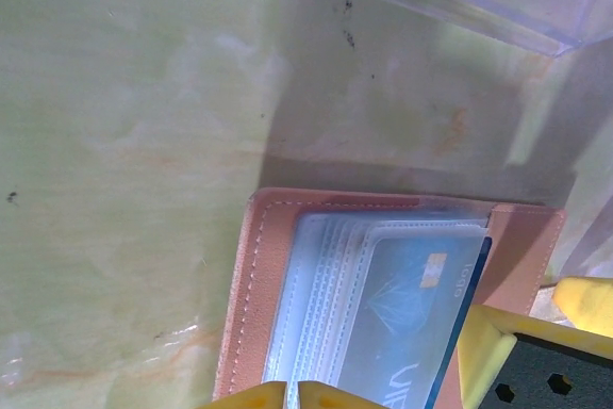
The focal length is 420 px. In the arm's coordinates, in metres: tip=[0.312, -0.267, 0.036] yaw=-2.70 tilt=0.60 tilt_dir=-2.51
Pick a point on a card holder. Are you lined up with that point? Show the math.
Card holder: at (239, 298)
Spot straight below the gripper: (248, 331)
Error right in the picture ≈ -0.002 m
Error up in the picture ≈ 0.010 m
Picture right, in the arm's axes = (cos(yaw), sin(yaw)) = (cos(-2.70), sin(-2.70)) = (-0.904, -0.427)
Picture up, in the arm's axes = (-sin(yaw), cos(yaw)) = (0.427, -0.904)
Move = error right × picture right + error up × picture up = -0.002 × (-0.904, -0.427) + 0.010 × (0.427, -0.904) = (0.006, -0.008) m
Target = tip + move = (0.312, -0.267) + (0.006, -0.008) = (0.318, -0.275) m
Length of the move = √(0.006² + (-0.008)²) = 0.010 m
Lined up (within 0.02 m)? 0.010 < 0.02, so yes
